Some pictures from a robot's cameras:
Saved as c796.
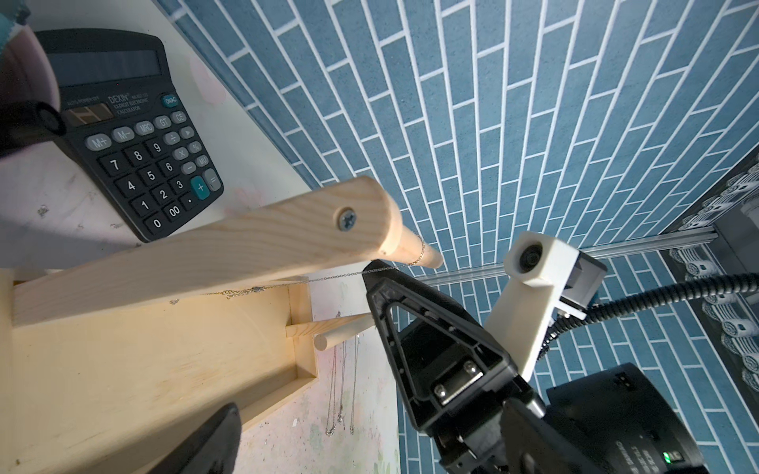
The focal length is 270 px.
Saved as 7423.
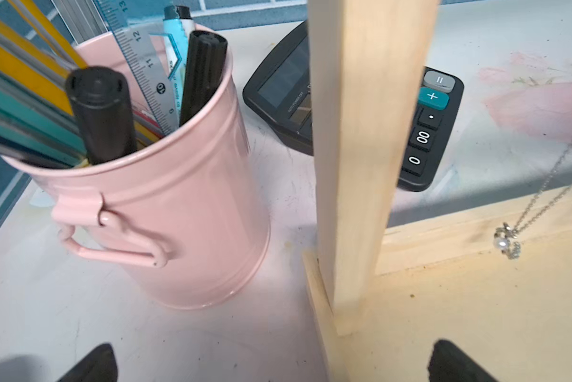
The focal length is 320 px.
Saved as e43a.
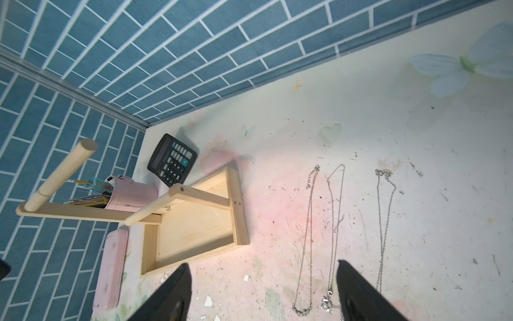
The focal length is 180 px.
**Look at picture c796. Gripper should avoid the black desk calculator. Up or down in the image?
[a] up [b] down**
b

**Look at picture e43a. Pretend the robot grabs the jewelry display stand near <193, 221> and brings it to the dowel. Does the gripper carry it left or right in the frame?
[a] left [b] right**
a

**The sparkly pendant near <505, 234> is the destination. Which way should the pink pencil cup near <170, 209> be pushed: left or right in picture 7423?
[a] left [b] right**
b

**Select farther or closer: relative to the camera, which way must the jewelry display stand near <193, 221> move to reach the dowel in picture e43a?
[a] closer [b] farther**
a

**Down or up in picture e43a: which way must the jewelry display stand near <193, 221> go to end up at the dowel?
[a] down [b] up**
b

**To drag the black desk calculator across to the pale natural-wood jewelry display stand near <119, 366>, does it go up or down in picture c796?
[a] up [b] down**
b

